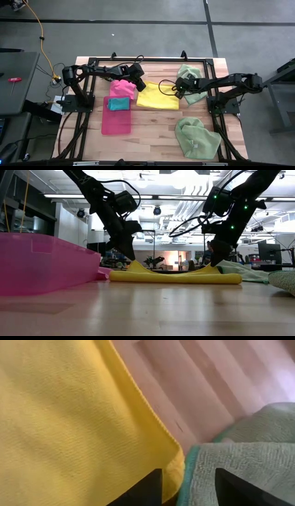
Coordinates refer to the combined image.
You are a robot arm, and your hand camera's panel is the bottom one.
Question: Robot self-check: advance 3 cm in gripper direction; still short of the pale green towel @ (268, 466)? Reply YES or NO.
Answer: NO

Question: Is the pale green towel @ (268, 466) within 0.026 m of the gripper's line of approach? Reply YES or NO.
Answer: NO

